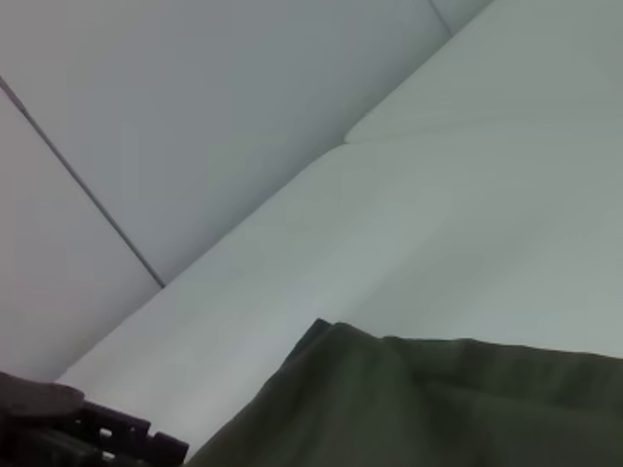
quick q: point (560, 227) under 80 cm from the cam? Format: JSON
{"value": true}
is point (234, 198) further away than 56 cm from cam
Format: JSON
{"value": true}
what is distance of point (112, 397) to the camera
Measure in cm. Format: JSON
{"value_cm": 73.5}
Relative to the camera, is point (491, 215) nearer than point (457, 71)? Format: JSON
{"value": true}
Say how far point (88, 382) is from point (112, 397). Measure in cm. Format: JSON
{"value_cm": 7.4}
